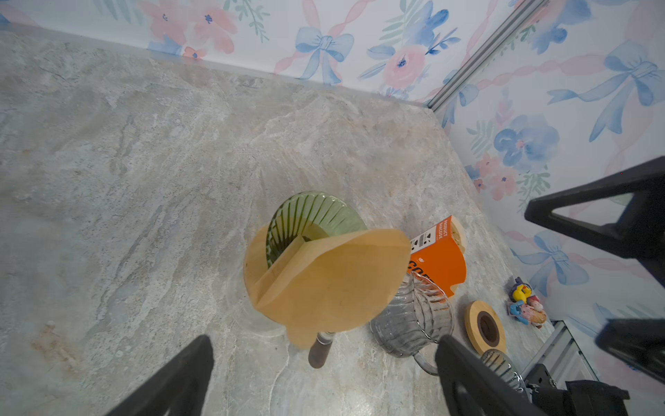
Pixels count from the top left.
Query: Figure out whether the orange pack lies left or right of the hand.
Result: right
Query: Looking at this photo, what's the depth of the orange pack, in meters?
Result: 0.388
